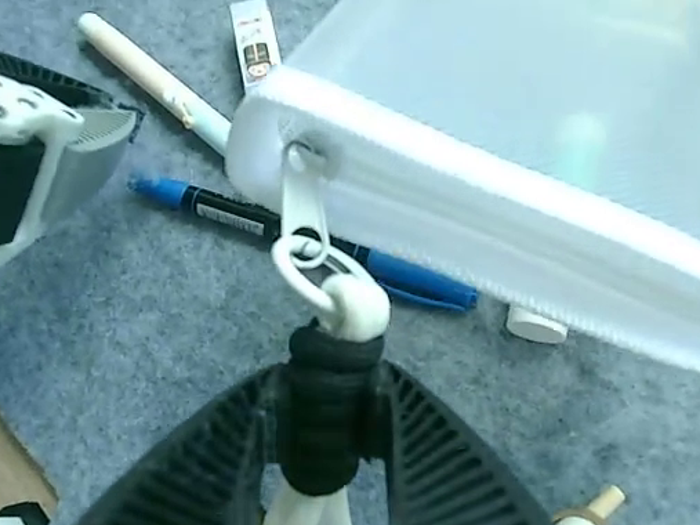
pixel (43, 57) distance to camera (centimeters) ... 29.1
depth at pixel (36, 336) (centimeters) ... 23.5
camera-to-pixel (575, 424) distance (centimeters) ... 20.5
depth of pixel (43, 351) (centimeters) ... 23.2
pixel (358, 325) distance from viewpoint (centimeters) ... 11.9
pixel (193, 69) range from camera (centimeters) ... 28.0
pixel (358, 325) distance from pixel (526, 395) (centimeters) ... 11.3
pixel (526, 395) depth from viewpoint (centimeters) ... 21.0
